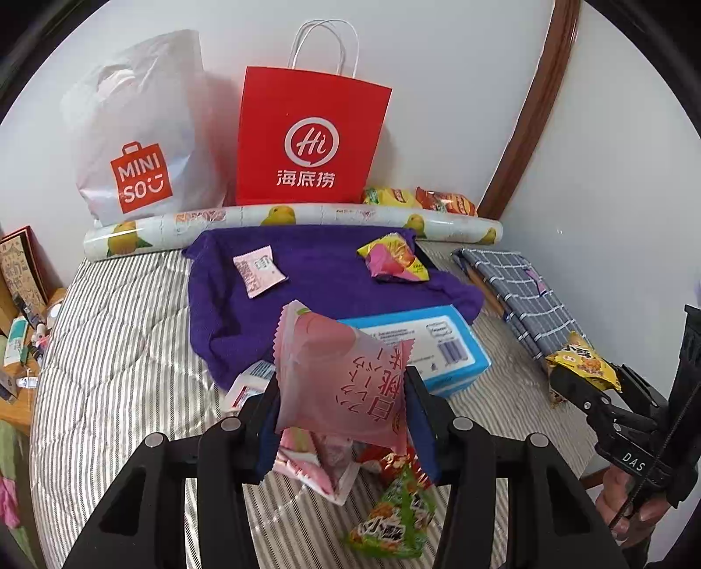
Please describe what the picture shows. A black gripper holds a pink snack packet above a striped surface on which a purple cloth, a blue and white box, assorted snack packets, a patterned roll and two shopping bags are arranged, while a hand and a second black gripper holding a yellow packet appear at the right.
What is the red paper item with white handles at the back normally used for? Carrying purchased goods
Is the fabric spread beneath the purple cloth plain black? No, the fabric beneath the purple cloth is light-coloured with dark stripes.
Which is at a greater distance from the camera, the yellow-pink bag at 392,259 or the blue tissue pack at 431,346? yellow-pink bag
